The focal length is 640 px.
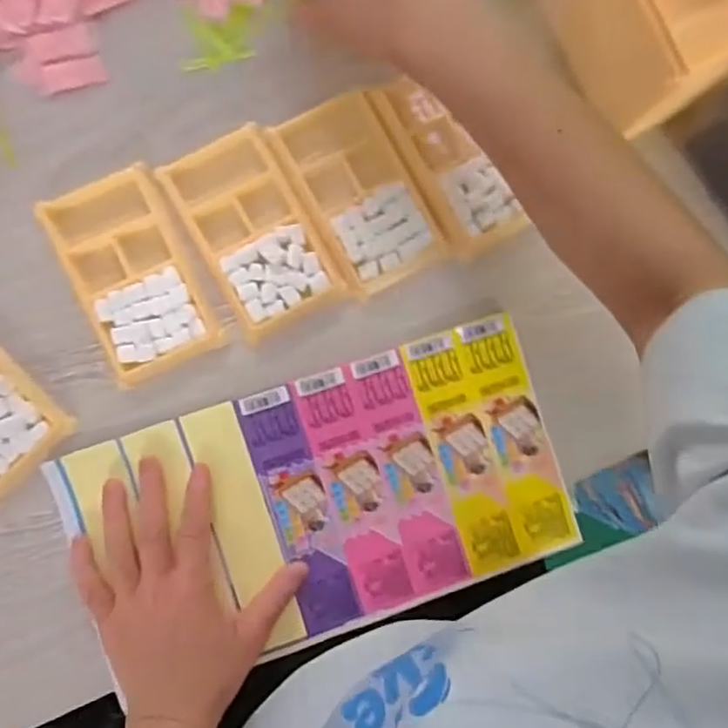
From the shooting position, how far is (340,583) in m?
0.443

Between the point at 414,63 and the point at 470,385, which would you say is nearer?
the point at 414,63

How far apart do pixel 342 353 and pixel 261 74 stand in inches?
8.03

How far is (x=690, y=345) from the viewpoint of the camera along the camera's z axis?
1.032 ft

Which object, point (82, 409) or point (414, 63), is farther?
point (82, 409)

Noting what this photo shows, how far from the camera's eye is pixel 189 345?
432mm

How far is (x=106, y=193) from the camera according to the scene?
43.4 centimetres

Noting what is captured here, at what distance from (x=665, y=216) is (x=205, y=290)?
0.289 metres

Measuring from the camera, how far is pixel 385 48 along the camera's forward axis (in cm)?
36.2

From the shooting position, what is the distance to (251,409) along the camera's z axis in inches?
17.29

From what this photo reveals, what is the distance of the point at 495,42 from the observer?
0.348m

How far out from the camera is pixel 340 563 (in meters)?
0.444

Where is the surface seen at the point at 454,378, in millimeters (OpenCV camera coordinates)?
(64, 10, 454)

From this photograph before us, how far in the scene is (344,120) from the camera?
0.450m

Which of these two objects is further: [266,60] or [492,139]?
[266,60]

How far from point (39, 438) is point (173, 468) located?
0.087 meters

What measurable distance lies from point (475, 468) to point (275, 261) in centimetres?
20.2

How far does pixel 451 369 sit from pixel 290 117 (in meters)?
0.212

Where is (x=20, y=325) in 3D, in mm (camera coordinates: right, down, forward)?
(-232, -26, 433)

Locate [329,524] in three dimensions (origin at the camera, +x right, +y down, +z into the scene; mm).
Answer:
(-24, 112, 445)

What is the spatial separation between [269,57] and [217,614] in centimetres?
37.6
